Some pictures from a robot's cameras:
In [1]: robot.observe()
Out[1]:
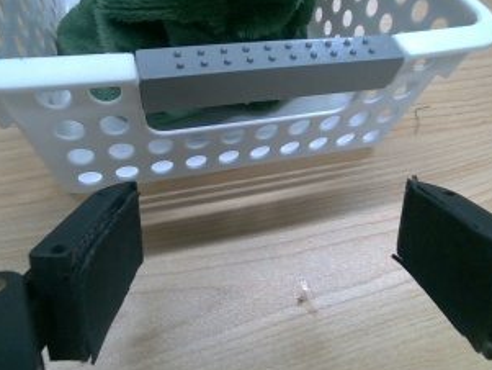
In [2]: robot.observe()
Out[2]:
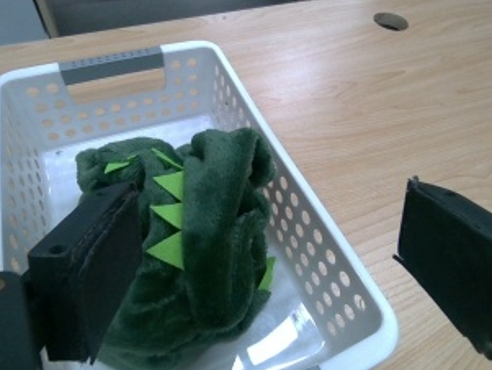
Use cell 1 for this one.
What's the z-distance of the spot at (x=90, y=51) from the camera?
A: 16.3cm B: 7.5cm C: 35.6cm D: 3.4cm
A: 16.3cm
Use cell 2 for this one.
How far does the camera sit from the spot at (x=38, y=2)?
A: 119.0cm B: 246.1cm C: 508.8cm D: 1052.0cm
A: 119.0cm
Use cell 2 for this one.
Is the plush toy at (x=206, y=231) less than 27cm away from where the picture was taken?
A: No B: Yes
B: Yes
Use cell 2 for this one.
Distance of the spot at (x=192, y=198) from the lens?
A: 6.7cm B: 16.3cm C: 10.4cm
B: 16.3cm
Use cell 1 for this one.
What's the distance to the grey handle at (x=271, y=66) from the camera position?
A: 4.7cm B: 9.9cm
B: 9.9cm
